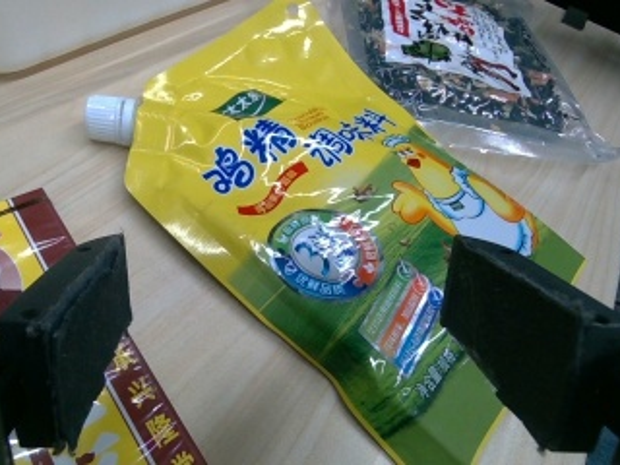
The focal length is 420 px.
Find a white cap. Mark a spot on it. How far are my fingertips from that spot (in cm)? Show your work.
Where the fingertips would meet: at (285, 260), depth ≈ 11.4 cm
White cap: at (109, 111), depth ≈ 17.8 cm
Forward = object depth − fingertip depth = 17.8 − 11.4 = 6.4 cm
Right of the fingertips ≈ -6.9 cm
Down from the fingertips ≈ -5.9 cm
Straight-line distance = √(forward² + right² + down²) = √(6.4² + (-6.9)² + (-5.9)²) = 11.1 cm
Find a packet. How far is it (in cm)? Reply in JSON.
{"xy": [291, 175], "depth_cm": 17.6}
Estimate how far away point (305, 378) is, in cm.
14.4
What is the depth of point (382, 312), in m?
0.141
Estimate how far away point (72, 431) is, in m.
0.067
